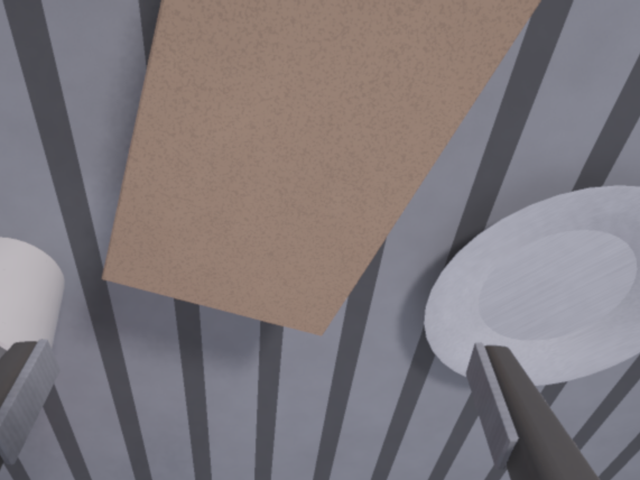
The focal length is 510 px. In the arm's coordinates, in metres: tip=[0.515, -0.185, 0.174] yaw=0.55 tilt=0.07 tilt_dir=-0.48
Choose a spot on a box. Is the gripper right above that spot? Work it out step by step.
Box: pixel (291, 142)
Spot straight below the gripper: (269, 157)
Error right in the picture ~ 0.008 m
Error up in the picture ~ 0.006 m
Picture right, in the arm's axes = (cos(yaw), sin(yaw)) = (cos(0.55), sin(0.55)) = (0.853, 0.523)
Picture up, in the arm's axes = (-sin(yaw), cos(yaw)) = (-0.523, 0.853)
Move = error right * picture right + error up * picture up = 0.008 * (0.853, 0.523) + 0.006 * (-0.523, 0.853) = (0.004, 0.009) m
Target = tip + move = (0.515, -0.185) + (0.004, 0.009) = (0.519, -0.176) m
Length of the move = sqrt(0.004**2 + 0.009**2) = 0.010 m
Lined up (within 0.02 m)? 0.010 < 0.02, so yes
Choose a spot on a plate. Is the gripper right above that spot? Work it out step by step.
Plate: pixel (555, 286)
Spot straight below the gripper: (269, 157)
Error right in the picture ~ 0.176 m
Error up in the picture ~ -0.128 m
Picture right, in the arm's axes = (cos(yaw), sin(yaw)) = (cos(0.55), sin(0.55)) = (0.853, 0.523)
Picture up, in the arm's axes = (-sin(yaw), cos(yaw)) = (-0.523, 0.853)
Move = error right * picture right + error up * picture up = 0.176 * (0.853, 0.523) + (-0.128) * (-0.523, 0.853) = (0.217, -0.017) m
Target = tip + move = (0.515, -0.185) + (0.217, -0.017) = (0.732, -0.202) m
Length of the move = sqrt(0.217**2 + (-0.017)**2) = 0.218 m
Lined up (within 0.02 m)? 0.218 >= 0.02, so no
